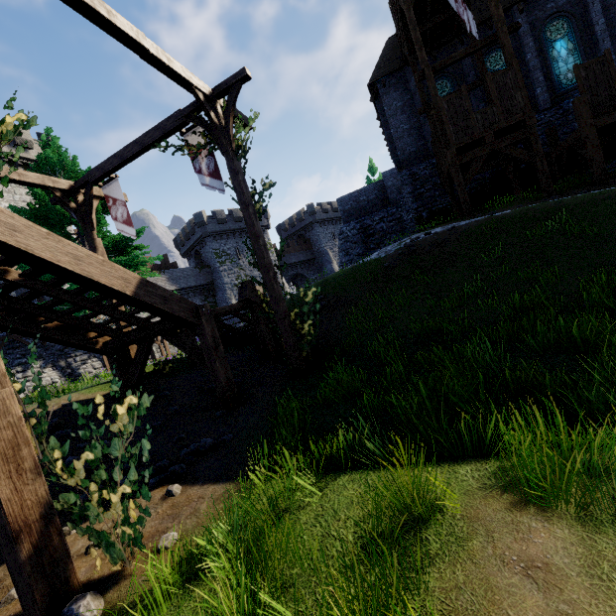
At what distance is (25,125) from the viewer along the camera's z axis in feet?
10.6

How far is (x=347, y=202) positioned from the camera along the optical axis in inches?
853

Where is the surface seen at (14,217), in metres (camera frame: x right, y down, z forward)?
(-4.24, -1.31, 4.60)

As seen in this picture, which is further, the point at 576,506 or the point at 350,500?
the point at 350,500

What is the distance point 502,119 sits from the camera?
42.1 ft

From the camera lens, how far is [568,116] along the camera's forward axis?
17.2 meters

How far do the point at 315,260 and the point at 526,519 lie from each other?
2202 inches

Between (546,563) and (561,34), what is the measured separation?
84.3 ft

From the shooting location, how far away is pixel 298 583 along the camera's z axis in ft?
7.80

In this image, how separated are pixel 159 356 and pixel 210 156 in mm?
32303

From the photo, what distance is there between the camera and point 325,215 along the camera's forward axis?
184 feet

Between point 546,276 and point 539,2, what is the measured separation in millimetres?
19701

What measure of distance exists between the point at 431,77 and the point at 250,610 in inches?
687

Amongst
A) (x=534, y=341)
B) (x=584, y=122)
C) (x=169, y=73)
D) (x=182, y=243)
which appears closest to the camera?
(x=534, y=341)

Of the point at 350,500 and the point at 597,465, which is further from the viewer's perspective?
the point at 350,500

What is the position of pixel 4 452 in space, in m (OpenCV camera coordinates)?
(-2.65, 1.26, 2.77)

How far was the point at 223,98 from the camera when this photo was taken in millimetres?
8469

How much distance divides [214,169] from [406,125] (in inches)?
649

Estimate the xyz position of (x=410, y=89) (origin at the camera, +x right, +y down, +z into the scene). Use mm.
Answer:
(6495, -13868, 20133)

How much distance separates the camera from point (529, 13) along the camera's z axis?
17575mm

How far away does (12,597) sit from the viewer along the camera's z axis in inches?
124

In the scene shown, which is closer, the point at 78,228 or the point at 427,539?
the point at 427,539

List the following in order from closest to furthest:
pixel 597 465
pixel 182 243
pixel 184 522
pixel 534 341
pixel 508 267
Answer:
1. pixel 597 465
2. pixel 184 522
3. pixel 534 341
4. pixel 508 267
5. pixel 182 243
